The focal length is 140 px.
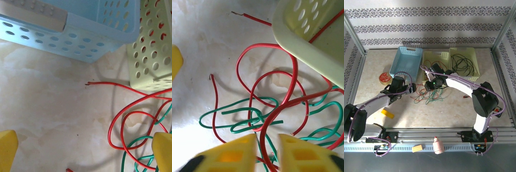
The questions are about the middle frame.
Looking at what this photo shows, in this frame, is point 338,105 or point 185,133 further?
point 185,133

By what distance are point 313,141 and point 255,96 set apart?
0.289 feet

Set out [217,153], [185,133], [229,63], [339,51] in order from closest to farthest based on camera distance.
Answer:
[217,153] < [339,51] < [229,63] < [185,133]

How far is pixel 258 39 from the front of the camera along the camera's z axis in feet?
0.601

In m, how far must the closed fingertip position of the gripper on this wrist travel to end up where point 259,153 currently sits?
0.110

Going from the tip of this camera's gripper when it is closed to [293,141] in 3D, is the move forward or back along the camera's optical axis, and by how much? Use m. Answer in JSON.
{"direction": "back", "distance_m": 0.017}

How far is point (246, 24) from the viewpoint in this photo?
190mm

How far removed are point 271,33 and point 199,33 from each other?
4.66 inches

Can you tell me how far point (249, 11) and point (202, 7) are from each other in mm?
82

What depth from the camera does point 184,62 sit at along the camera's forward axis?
23.9cm

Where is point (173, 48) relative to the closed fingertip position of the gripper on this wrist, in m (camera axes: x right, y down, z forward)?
(-0.066, -0.062, 0.010)

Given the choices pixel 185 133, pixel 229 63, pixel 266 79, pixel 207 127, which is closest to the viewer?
pixel 266 79

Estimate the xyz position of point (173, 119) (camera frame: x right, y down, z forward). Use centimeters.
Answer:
(-15.0, 5.9, 25.6)

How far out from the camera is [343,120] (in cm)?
14.6

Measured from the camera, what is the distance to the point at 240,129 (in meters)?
0.199

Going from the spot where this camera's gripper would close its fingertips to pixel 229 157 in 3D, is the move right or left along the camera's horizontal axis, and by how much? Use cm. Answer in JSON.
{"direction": "left", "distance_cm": 2.1}

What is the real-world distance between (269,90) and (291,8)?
10.6 centimetres

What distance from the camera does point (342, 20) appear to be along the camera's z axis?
0.141m

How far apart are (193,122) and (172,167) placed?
0.340 feet

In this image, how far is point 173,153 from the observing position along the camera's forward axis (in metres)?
0.260

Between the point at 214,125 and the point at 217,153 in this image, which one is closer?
the point at 217,153

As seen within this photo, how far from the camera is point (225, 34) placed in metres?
0.204

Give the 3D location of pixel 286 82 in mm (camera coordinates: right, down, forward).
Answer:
(35, -5, 170)

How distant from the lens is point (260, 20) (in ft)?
0.595

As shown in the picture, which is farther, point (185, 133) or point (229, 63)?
point (185, 133)

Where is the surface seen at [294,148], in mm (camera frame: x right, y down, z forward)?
(18, 32, 69)

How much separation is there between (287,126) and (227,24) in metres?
0.162
